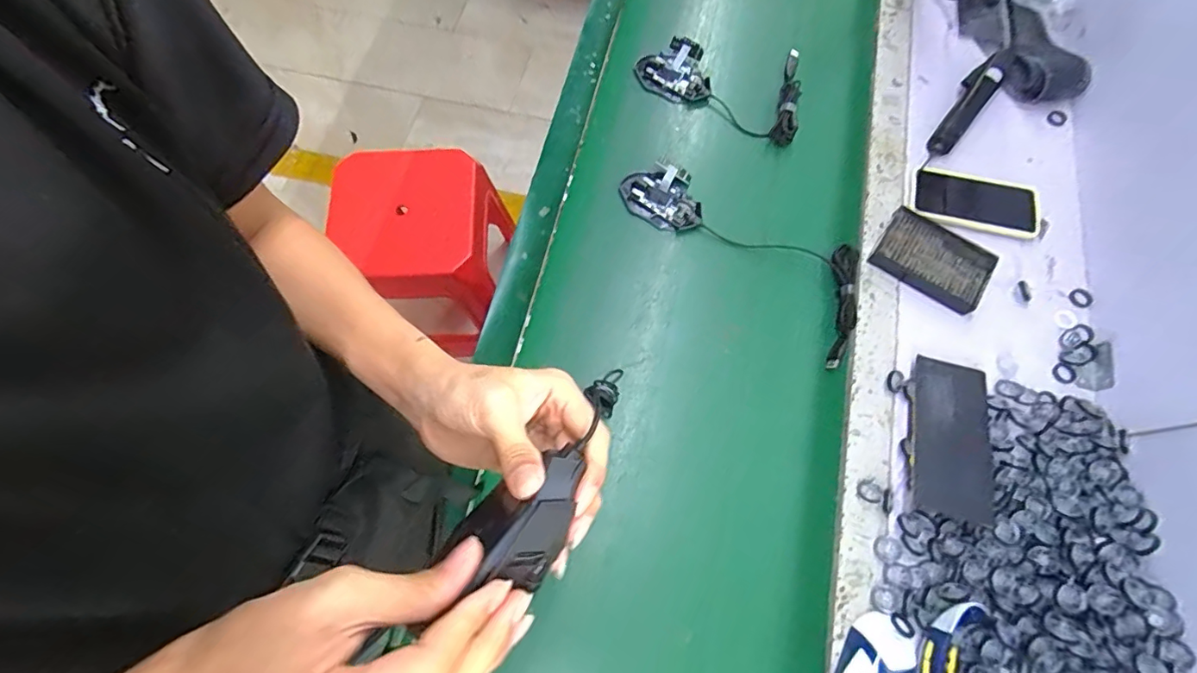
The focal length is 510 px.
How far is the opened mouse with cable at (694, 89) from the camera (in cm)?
76.0
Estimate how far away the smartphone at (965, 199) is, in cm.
70.0
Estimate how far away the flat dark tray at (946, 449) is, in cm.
58.2
